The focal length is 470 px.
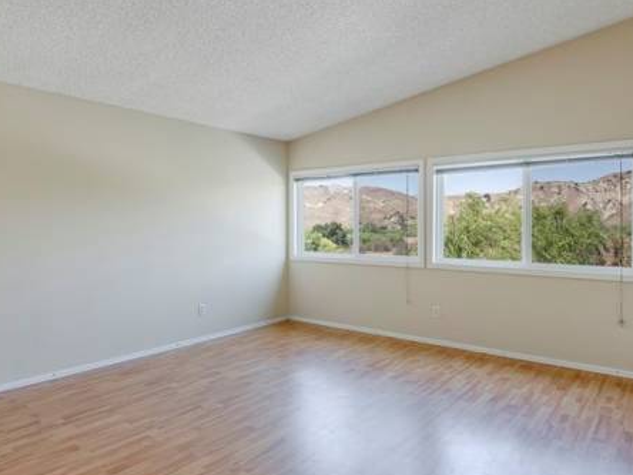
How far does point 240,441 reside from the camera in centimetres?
284

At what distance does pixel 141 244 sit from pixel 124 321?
28.5 inches

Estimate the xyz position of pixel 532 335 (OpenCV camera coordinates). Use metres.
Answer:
(1.96, 0.88, 4.29)

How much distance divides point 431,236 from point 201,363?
2.56 m

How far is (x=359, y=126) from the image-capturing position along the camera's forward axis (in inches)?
212

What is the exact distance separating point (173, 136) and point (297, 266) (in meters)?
2.23

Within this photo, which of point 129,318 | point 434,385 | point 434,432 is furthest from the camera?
point 129,318

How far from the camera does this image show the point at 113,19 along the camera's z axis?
292 cm

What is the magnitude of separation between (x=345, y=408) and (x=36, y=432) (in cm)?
193

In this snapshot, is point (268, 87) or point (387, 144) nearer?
point (268, 87)

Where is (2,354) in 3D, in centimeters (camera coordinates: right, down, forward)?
(-237, 88, 368)

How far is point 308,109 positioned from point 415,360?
2730mm

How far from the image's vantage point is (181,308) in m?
4.91

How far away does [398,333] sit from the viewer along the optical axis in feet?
16.9

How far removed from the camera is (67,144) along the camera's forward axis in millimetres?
4005

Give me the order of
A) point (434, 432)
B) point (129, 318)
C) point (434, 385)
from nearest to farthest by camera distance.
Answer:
1. point (434, 432)
2. point (434, 385)
3. point (129, 318)

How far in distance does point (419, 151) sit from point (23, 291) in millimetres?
3806

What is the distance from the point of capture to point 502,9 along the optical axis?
3.34 metres

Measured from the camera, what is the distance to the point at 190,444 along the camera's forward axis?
9.22 feet

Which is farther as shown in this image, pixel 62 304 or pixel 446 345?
pixel 446 345

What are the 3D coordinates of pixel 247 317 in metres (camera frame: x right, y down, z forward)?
(-0.80, 0.93, 5.62)

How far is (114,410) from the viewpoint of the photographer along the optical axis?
3312 mm

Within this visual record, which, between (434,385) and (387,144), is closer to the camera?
(434,385)
